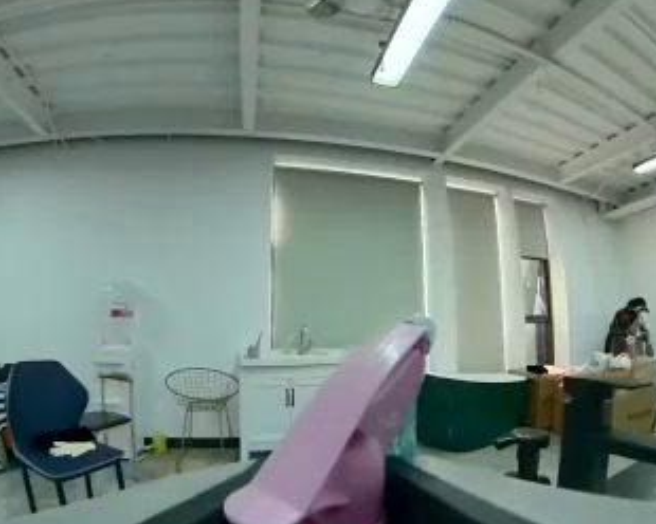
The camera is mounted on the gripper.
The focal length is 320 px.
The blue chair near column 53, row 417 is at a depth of 115.2 cm.
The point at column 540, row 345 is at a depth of 361.3 cm.
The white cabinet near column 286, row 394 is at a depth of 203.5 cm.
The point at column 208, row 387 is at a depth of 240.1 cm.
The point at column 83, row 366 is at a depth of 219.2 cm.
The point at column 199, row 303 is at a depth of 256.2 cm.
